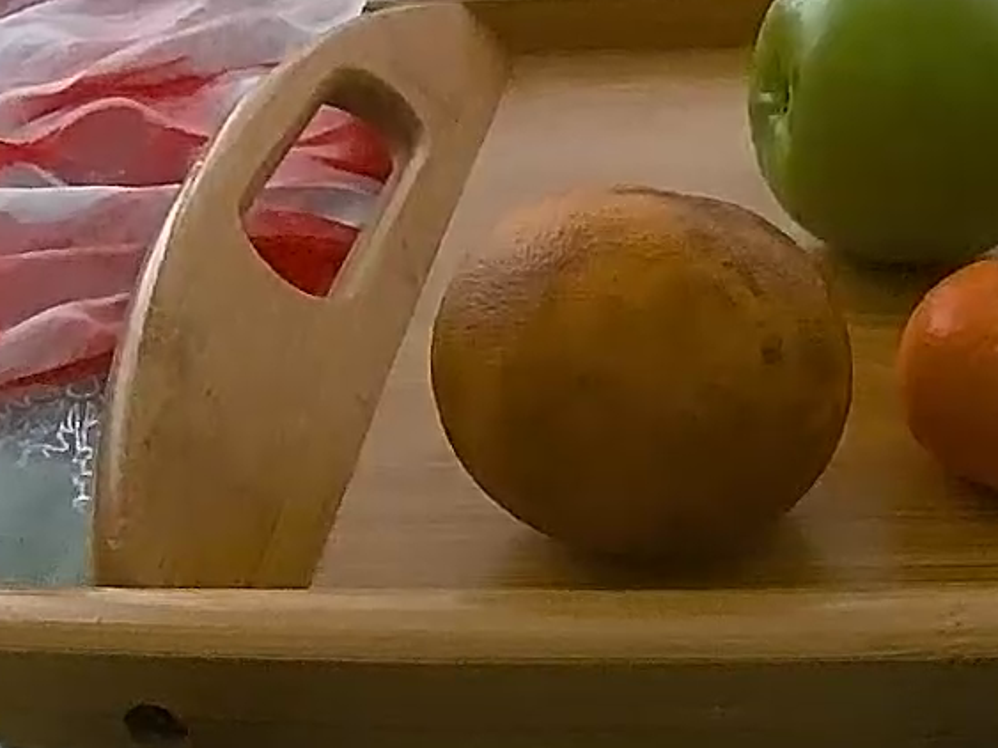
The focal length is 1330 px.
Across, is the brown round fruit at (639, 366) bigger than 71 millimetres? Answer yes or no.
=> No.
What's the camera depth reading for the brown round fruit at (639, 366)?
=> The depth is 145 millimetres.
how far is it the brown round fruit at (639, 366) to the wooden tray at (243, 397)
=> They're about 69 millimetres apart.
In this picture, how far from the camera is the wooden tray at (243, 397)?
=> I'd estimate 183 millimetres.
